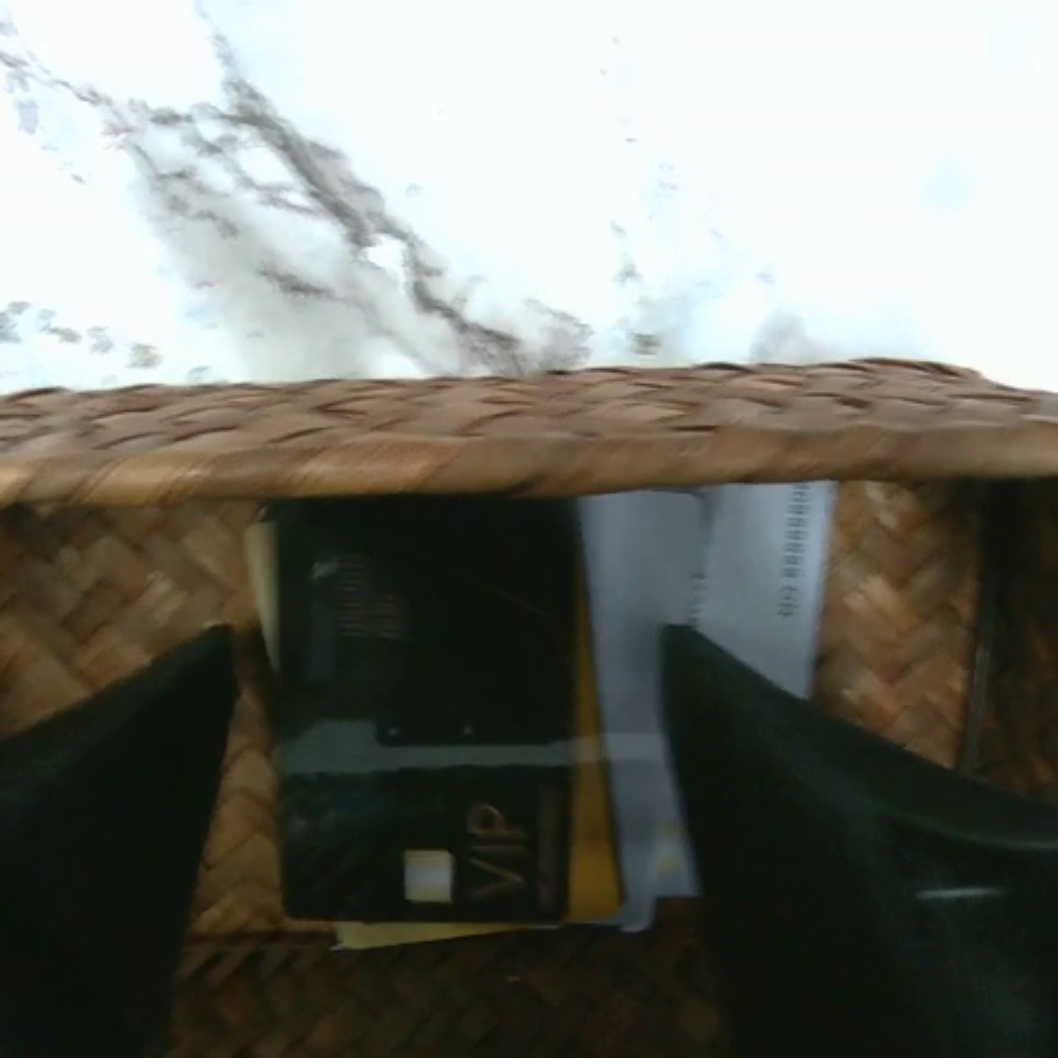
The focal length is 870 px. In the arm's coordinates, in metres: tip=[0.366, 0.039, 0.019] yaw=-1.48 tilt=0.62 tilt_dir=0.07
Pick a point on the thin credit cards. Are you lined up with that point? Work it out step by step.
Thin credit cards: at (422, 730)
Where the gripper would land if it went straight down: (449, 648)
Error right in the image ≈ -0.004 m
Error up in the image ≈ -0.010 m
Image right, in the arm's axes = (cos(yaw), sin(yaw)) = (cos(-1.48), sin(-1.48)) = (0.091, -0.996)
Image up, in the arm's axes = (-sin(yaw), cos(yaw)) = (0.996, 0.091)
Move = error right · image right + error up · image up = -0.004 · (0.091, -0.996) + (-0.010) · (0.996, 0.091) = (-0.010, 0.003) m
Target = tip + move = (0.366, 0.039) + (-0.010, 0.003) = (0.356, 0.042) m
Distance to move = √((-0.010)² + 0.003²) = 0.010 m
Lined up (within 0.02 m)? 0.010 < 0.02, so yes
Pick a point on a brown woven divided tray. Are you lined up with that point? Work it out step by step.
Brown woven divided tray: at (435, 430)
Where the gripper would land if it went straight down: (449, 648)
Error right in the image ≈ 0.002 m
Error up in the image ≈ 0.045 m
Image right, in the arm's axes = (cos(yaw), sin(yaw)) = (cos(-1.48), sin(-1.48)) = (0.091, -0.996)
Image up, in the arm's axes = (-sin(yaw), cos(yaw)) = (0.996, 0.091)
Move = error right · image right + error up · image up = 0.002 · (0.091, -0.996) + 0.045 · (0.996, 0.091) = (0.045, 0.002) m
Target = tip + move = (0.366, 0.039) + (0.045, 0.002) = (0.411, 0.041) m
Distance to move = √(0.045² + 0.002²) = 0.045 m
Lined up (within 0.02 m)? 0.045 ≥ 0.02, so no
